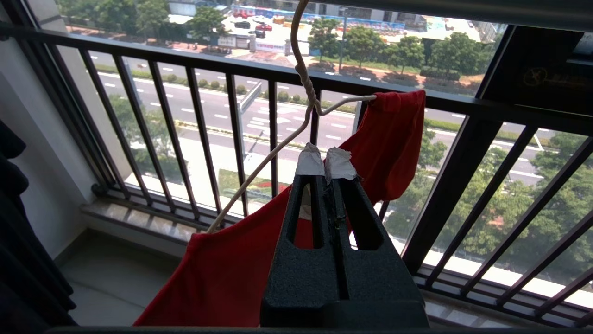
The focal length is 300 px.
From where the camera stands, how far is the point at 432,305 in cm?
109.3
